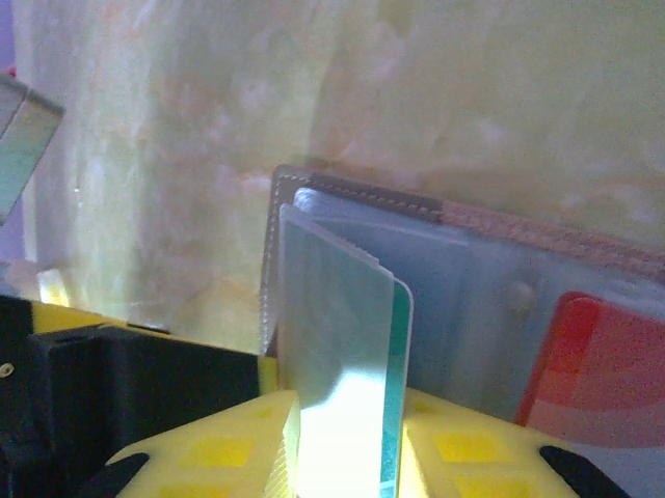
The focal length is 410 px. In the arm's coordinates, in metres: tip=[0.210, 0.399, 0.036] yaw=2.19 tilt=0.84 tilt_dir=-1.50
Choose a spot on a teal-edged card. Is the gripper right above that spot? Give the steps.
Teal-edged card: at (395, 374)
Where the gripper would land: (343, 408)
Gap right in the picture ≈ 0.017 m
Gap up in the picture ≈ 0.014 m
Picture right, in the arm's axes = (cos(yaw), sin(yaw)) = (cos(2.19), sin(2.19)) = (-0.580, 0.814)
Picture up, in the arm's axes = (-sin(yaw), cos(yaw)) = (-0.814, -0.580)
Move = gap right · picture right + gap up · picture up = 0.017 · (-0.580, 0.814) + 0.014 · (-0.814, -0.580) = (-0.021, 0.006) m
New position = tip + move = (0.210, 0.399) + (-0.021, 0.006) = (0.189, 0.405) m
Distance to move = √((-0.021)² + 0.006²) = 0.022 m
Lined up (within 0.02 m)? 0.022 ≥ 0.02, so no
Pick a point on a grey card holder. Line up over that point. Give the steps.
Grey card holder: at (488, 223)
Where the gripper would land: (343, 408)
Gap right in the picture ≈ 0.025 m
Gap up in the picture ≈ 0.042 m
Picture right, in the arm's axes = (cos(yaw), sin(yaw)) = (cos(2.19), sin(2.19)) = (-0.580, 0.814)
Picture up, in the arm's axes = (-sin(yaw), cos(yaw)) = (-0.814, -0.580)
Move = gap right · picture right + gap up · picture up = 0.025 · (-0.580, 0.814) + 0.042 · (-0.814, -0.580) = (-0.049, -0.004) m
New position = tip + move = (0.210, 0.399) + (-0.049, -0.004) = (0.161, 0.395) m
Distance to move = √((-0.049)² + (-0.004)²) = 0.049 m
Already lined up (within 0.02 m)? 0.049 ≥ 0.02, so no
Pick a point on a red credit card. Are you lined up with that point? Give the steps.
Red credit card: at (607, 363)
Where the gripper would land: (343, 408)
Gap right in the picture ≈ 0.048 m
Gap up in the picture ≈ 0.016 m
Picture right, in the arm's axes = (cos(yaw), sin(yaw)) = (cos(2.19), sin(2.19)) = (-0.580, 0.814)
Picture up, in the arm's axes = (-sin(yaw), cos(yaw)) = (-0.814, -0.580)
Move = gap right · picture right + gap up · picture up = 0.048 · (-0.580, 0.814) + 0.016 · (-0.814, -0.580) = (-0.041, 0.030) m
New position = tip + move = (0.210, 0.399) + (-0.041, 0.030) = (0.169, 0.429) m
Distance to move = √((-0.041)² + 0.030²) = 0.051 m
Lined up (within 0.02 m)? 0.051 ≥ 0.02, so no
